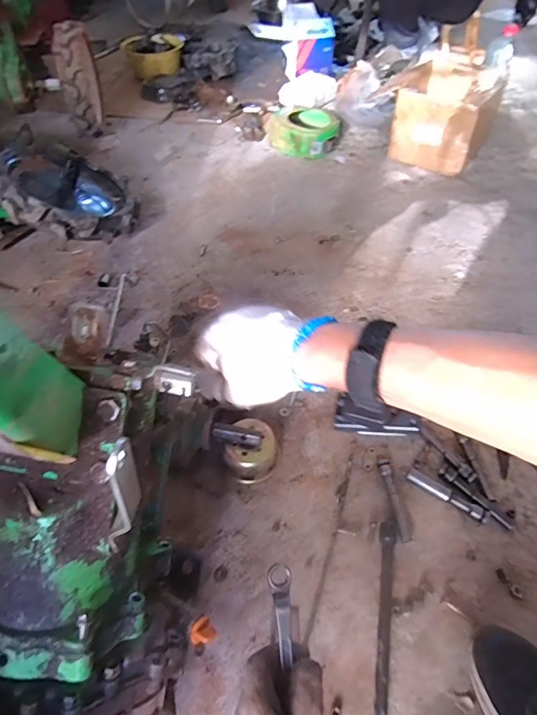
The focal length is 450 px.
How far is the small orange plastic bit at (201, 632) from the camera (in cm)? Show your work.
Edge pixels: (190, 640), (213, 626)
Physical size: about 2.9 cm
Size in the image = sqrt((213 - 190)^2 + (640 - 626)^2) = 27 px
Depth = focal length * physical size / size in the image = 450 * 2.9 / 27 = 48.3 cm
